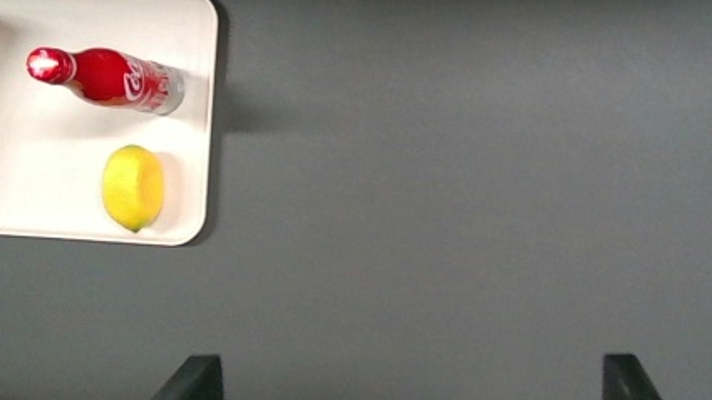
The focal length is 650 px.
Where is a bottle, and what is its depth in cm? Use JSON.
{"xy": [109, 77], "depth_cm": 54.9}
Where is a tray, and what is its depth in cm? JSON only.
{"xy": [24, 153], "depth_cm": 68.6}
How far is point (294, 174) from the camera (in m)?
0.67
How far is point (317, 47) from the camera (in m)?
0.68
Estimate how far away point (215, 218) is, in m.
0.67
